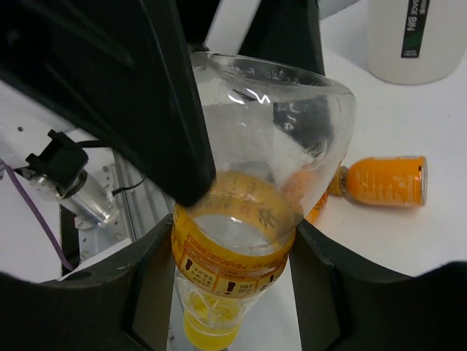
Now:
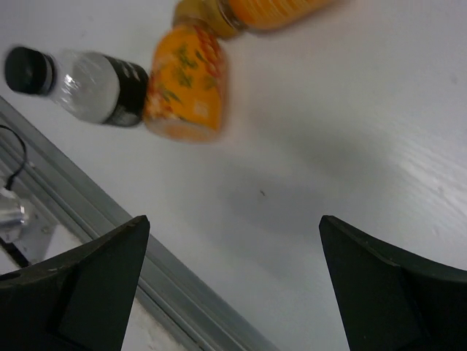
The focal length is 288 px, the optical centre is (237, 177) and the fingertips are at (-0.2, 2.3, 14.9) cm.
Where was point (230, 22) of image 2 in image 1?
[341, 186]
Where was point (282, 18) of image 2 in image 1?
[374, 200]
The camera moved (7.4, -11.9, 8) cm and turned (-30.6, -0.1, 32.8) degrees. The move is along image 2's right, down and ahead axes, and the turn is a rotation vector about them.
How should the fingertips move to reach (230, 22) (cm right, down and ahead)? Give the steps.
Same point in image 1: (341, 186)
Lens distortion: small
With the camera's turn undone = (341, 186) rotated by (30.6, 0.1, -32.8) degrees = (299, -48)
Parallax in y = -48 - 22 = -70 px
Pixels from centre = -48 - 177 = -225 px
Depth = (focal length * move down - pixels from centre * move ahead) / parallax = (288 * (-11.9) - (-225) * 8) / (-70) = (-3427.2 - (-1800)) / (-70) = -1627.2 / (-70) = 23.2 cm
Right of the camera: about -0.6 cm
Down from the camera: about -12.6 cm
Offset = (right, down, depth) - fingertips = (-0.6, -12.6, 23.2) - (-0.2, 2.3, 14.9) = (-0.4, -14.9, 8.3) cm
Would the fingertips close on that exact spot? no
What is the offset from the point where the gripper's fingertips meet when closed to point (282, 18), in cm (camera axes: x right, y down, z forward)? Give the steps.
Same point in image 1: (374, 200)
Lens distortion: small
With the camera's turn undone = (374, 200) rotated by (30.6, 0.1, -32.8) degrees = (340, -55)
Parallax in y = -55 - 18 = -73 px
Pixels from centre = -55 - 177 = -232 px
Depth = (focal length * move down - pixels from centre * move ahead) / parallax = (288 * (-11.9) - (-232) * 8) / (-73) = (-3427.2 - (-1856)) / (-73) = -1571.2 / (-73) = 21.5 cm
Right of the camera = (x - centre x) * depth / focal length = (282 - 237) * 21.5 / 288 = 3.4 cm
Down from the camera = (y - centre y) * depth / focal length = (18 - 177) * 21.5 / 288 = -11.9 cm
Offset = (right, down, depth) - fingertips = (3.4, -11.9, 21.5) - (-0.2, 2.3, 14.9) = (3.6, -14.2, 6.6) cm
Would the fingertips close on that exact spot? no
